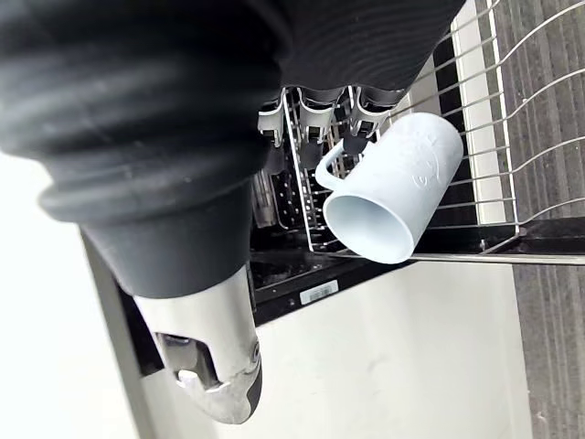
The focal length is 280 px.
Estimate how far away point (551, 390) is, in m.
0.61
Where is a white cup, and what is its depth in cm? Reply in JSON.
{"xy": [411, 192], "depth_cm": 17.3}
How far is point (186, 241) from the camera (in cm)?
6.0
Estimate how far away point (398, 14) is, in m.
0.06
